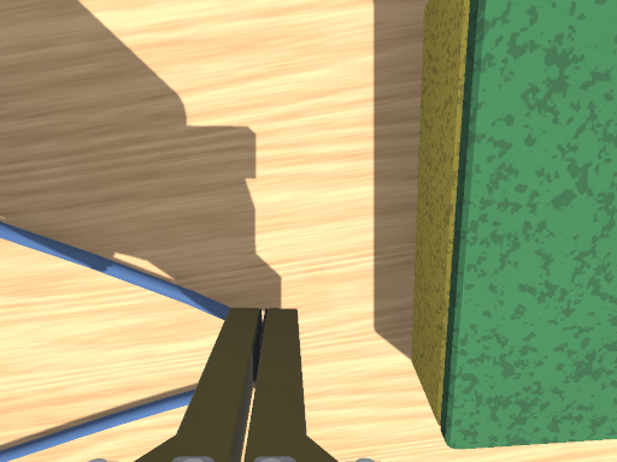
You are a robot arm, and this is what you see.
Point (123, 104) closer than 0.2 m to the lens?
Yes.
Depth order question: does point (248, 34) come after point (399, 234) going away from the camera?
No.
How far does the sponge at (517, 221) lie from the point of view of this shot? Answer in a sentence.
The picture puts the sponge at (517, 221) at a depth of 0.087 m.
